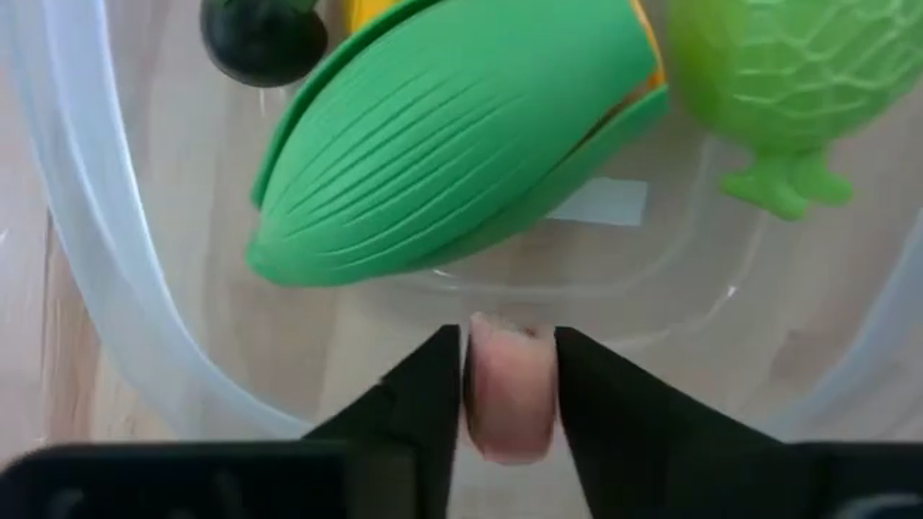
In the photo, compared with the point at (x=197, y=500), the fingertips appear higher.
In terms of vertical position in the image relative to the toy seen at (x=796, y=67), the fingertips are further down.
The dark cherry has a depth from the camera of 10 cm.
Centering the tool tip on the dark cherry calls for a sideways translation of 5 cm left.
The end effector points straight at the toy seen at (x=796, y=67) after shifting 5 cm right and 6 cm up.
